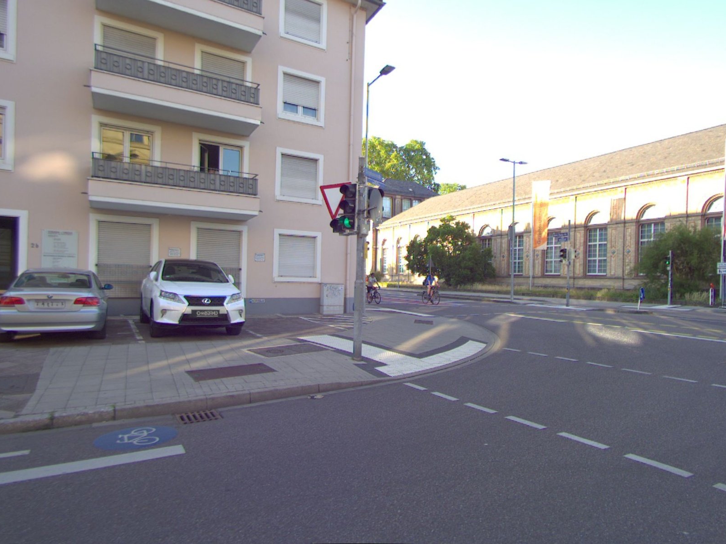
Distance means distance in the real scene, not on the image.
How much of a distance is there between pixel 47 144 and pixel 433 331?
11.4 meters

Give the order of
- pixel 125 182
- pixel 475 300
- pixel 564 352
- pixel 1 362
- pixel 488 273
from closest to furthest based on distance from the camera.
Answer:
pixel 1 362 → pixel 564 352 → pixel 125 182 → pixel 475 300 → pixel 488 273

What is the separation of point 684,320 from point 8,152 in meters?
21.8

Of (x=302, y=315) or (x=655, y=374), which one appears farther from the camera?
(x=302, y=315)

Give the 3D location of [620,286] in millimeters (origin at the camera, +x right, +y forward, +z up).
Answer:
(19339, 33584, -1049)

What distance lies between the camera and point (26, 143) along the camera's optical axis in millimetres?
11706

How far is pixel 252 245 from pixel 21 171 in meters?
6.29

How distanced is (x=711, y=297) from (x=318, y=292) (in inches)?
1071

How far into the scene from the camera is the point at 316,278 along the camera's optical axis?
15917 millimetres

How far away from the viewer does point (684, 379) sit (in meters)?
6.93

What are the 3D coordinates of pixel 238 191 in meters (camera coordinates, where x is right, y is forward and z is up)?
(-3.69, 13.28, 2.29)

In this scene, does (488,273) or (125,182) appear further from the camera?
(488,273)

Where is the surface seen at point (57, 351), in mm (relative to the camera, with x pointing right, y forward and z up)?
(-5125, 7501, -1281)

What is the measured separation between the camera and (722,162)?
2868 cm

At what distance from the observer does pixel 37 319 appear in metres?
7.91

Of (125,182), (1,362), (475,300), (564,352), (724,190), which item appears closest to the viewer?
(1,362)

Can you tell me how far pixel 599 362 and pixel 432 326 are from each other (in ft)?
17.4

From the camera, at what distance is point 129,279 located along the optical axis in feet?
42.8

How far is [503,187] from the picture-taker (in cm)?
5656

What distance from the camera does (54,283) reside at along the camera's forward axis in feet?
27.0

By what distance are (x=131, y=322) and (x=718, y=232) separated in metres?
33.2

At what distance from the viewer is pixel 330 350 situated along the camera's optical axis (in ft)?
28.6
